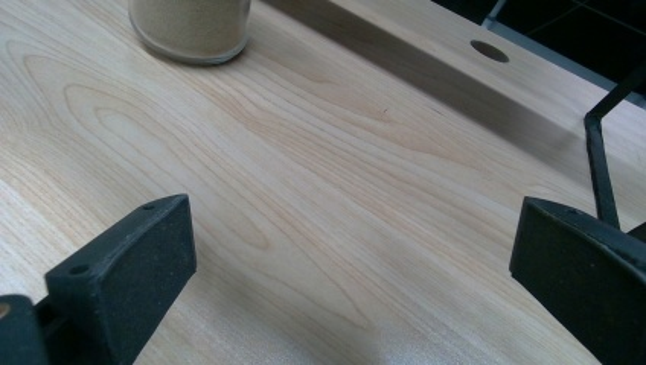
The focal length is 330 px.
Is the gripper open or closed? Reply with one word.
Open
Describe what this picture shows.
Two dark gripper jaws are held over a light wood-grain surface, with the lower part of a beige, rounded container near the top left and a thin black bar on the right.
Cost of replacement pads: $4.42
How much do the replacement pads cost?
The replacement pads cost $4.42.
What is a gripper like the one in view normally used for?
It is used for grasping and moving objects.
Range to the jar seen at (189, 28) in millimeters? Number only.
112
